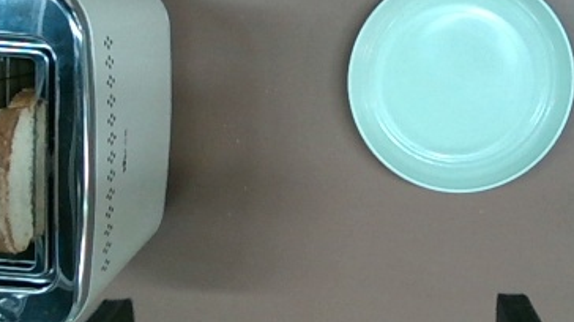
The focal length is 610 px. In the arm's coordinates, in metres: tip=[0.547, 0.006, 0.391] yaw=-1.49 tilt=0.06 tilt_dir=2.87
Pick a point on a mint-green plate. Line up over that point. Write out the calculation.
Mint-green plate: pixel (462, 79)
Where the gripper would land: (355, 88)
Offset right in the image ~ 0.096 m
Offset up in the image ~ 0.004 m
Image right, in the arm's axes = (cos(yaw), sin(yaw)) = (cos(-1.49), sin(-1.49)) = (0.081, -0.997)
Image up, in the arm's axes = (-sin(yaw), cos(yaw)) = (0.997, 0.081)
Move = offset right * image right + offset up * image up = 0.096 * (0.081, -0.997) + 0.004 * (0.997, 0.081) = (0.012, -0.095) m
New position = tip + move = (0.547, 0.006) + (0.012, -0.095) = (0.559, -0.089) m
Distance to move = sqrt(0.012**2 + (-0.095)**2) = 0.096 m
Lined up before the move (within 0.02 m)? 0.096 >= 0.02, so no
